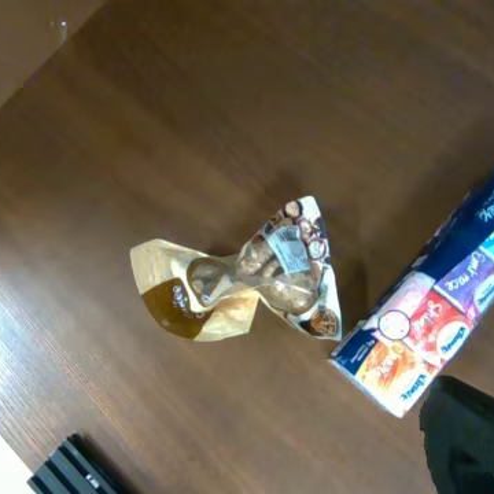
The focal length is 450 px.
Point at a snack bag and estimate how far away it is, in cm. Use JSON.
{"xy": [203, 290], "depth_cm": 44.3}
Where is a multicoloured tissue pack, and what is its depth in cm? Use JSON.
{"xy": [401, 343], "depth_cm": 39.6}
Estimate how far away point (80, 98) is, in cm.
56.4
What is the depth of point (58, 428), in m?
0.48
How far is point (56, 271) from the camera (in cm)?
51.8
